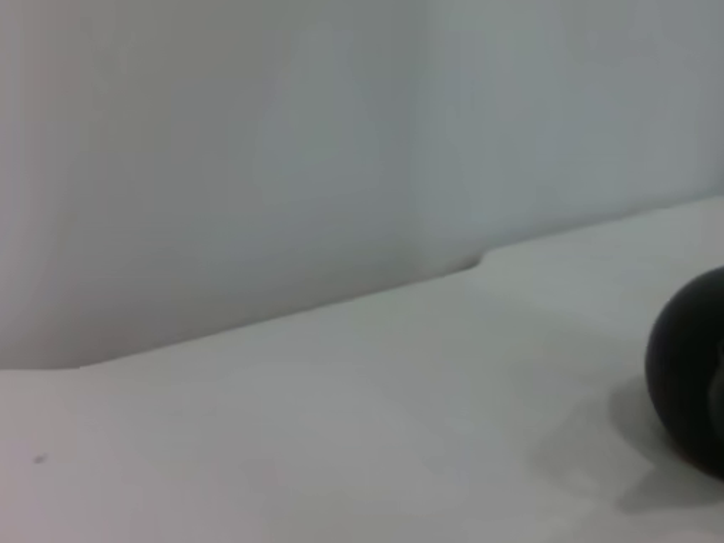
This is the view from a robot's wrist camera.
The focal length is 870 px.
the spot at (664, 523) compared to the spot at (287, 267), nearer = the spot at (664, 523)
the pale wall at (254, 124) depth = 515mm
distance camera to the spot at (164, 113) = 475mm
the spot at (134, 381) distance from viewpoint = 457mm
the spot at (637, 238) depth = 756mm
